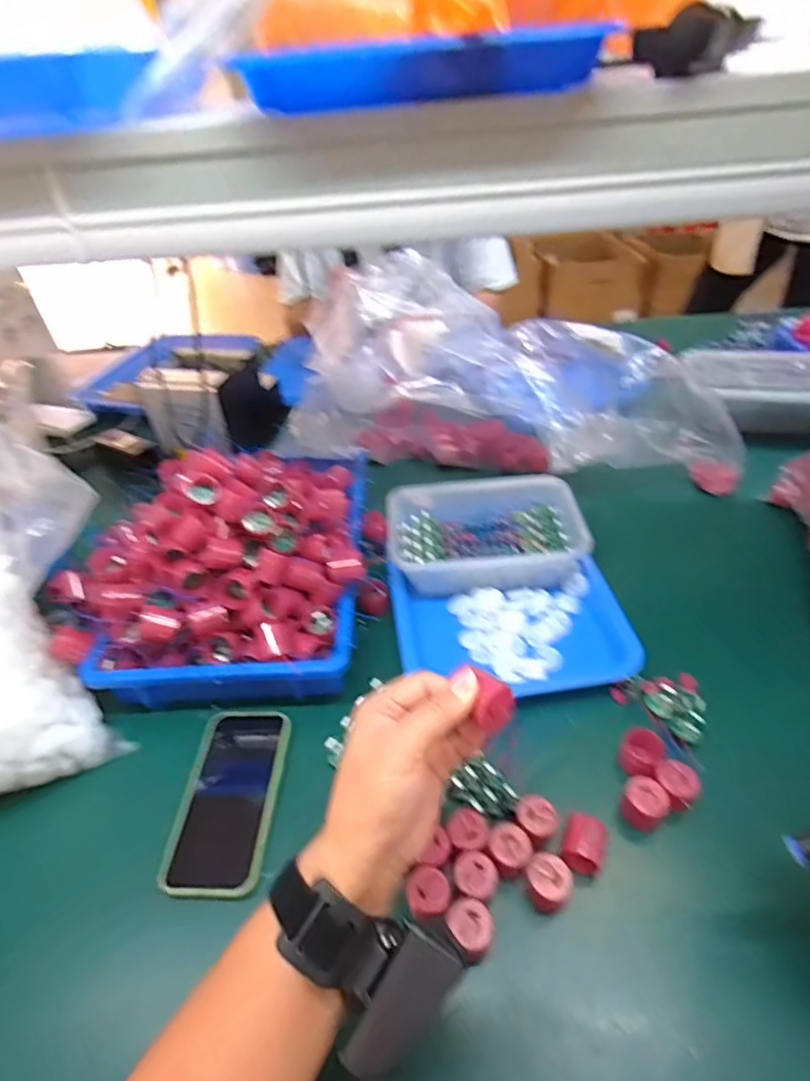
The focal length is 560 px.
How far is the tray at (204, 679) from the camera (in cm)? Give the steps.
Opposite edges: (81, 681), (366, 474)
Physical span ~ 38.5 cm
Apparent span = sqrt((366 - 81)**2 + (681 - 474)**2) = 352 px
Distance = focal length * physical span / apparent span = 560 * 38.5 / 352 = 61.2 cm
